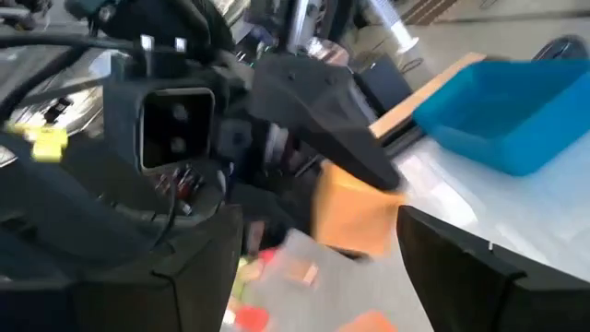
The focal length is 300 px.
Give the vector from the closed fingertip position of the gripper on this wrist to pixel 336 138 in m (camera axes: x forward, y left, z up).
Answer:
(0.016, -0.007, 0.030)

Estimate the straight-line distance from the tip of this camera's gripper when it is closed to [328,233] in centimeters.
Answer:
1.3

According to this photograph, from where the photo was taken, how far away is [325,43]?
17.1 centimetres

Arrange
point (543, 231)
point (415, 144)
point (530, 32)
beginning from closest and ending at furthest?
point (543, 231) < point (415, 144) < point (530, 32)

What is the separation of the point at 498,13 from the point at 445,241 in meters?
3.24

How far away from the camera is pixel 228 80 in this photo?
17.1 cm

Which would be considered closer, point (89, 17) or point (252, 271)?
point (89, 17)

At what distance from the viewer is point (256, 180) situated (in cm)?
18.2

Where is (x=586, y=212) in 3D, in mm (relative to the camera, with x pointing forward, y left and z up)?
(264, -260, -42)

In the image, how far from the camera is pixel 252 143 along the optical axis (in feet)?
0.58

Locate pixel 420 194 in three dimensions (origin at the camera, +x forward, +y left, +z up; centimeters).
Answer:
(42.7, -18.1, -4.0)

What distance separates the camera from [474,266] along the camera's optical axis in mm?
69

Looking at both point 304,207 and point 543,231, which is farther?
point 543,231

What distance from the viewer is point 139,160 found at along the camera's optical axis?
14.8 cm

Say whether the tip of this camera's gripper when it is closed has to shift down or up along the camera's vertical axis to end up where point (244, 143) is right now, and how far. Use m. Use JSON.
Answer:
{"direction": "up", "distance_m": 0.032}

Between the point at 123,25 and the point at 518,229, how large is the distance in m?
0.38

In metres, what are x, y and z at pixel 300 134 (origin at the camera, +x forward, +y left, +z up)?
(0.137, -0.003, 0.015)

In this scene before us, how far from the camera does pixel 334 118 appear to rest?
5.41 inches

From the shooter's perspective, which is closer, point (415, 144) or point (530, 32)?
point (415, 144)

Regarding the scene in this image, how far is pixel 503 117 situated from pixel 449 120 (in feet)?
0.25

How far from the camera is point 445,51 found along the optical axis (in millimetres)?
2658

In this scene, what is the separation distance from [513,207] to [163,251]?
36.2 cm

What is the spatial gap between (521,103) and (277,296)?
0.46 meters

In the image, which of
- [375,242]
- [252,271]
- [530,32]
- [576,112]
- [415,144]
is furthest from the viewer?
[530,32]

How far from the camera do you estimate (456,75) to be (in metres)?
0.46

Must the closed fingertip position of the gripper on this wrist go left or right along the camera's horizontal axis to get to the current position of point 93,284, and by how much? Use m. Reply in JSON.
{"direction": "left", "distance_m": 0.036}

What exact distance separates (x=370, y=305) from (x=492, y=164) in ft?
0.74
